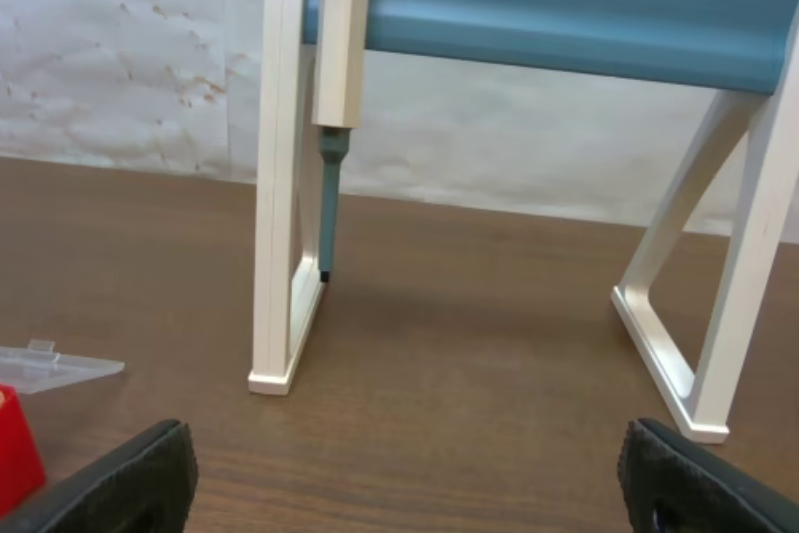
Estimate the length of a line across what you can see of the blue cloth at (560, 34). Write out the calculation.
Real span ≈ 22.0 cm
Endpoints: (367, 34), (788, 34)
Span in pixels = 788 − 367 = 421 px
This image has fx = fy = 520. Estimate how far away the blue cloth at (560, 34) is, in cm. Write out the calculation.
Distance from the camera = focal length × real span ÷ span in pixels = 520 × 22.0 ÷ 421 = 27.2 cm
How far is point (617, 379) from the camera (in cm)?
39.3
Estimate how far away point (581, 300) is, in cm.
48.5
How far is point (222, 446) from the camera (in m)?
0.31
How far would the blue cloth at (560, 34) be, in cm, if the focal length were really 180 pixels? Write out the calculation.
Distance from the camera = focal length × real span ÷ span in pixels = 180 × 22.0 ÷ 421 = 9.4 cm
